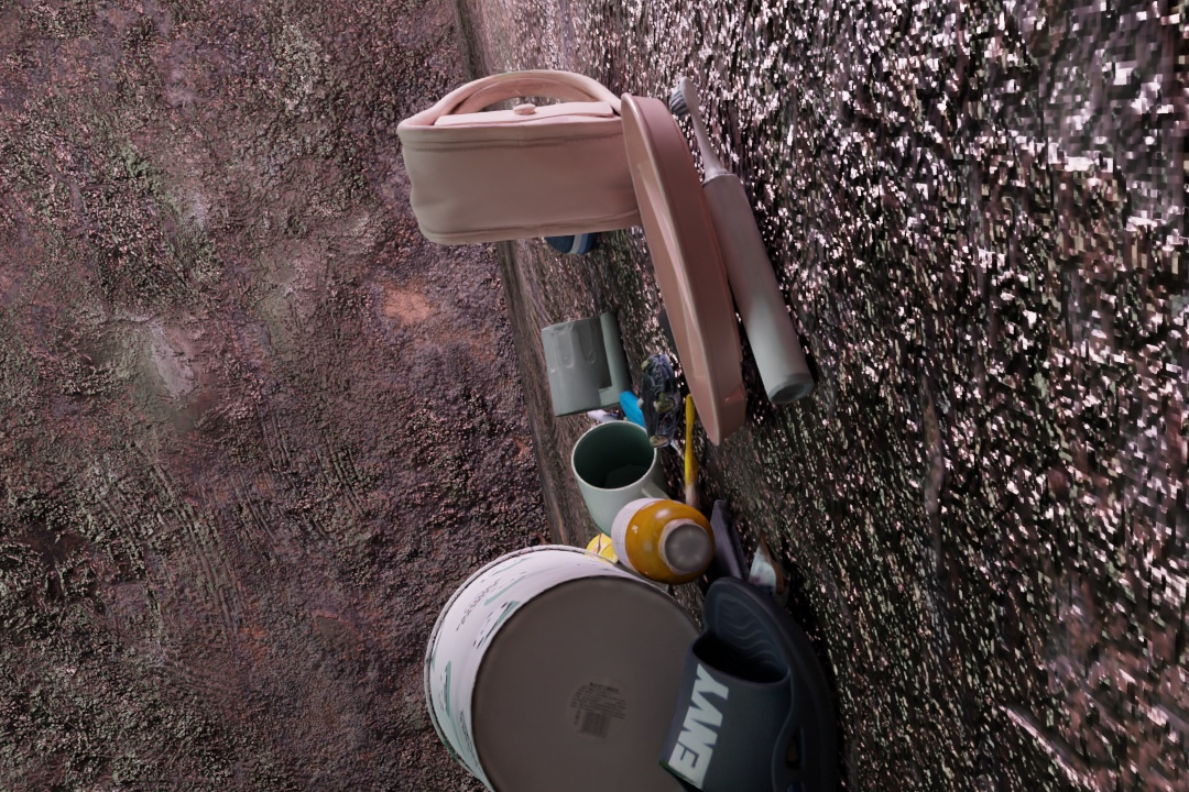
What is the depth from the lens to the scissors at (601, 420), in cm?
123.6
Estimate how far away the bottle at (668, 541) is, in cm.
82.9
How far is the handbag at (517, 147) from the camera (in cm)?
84.2
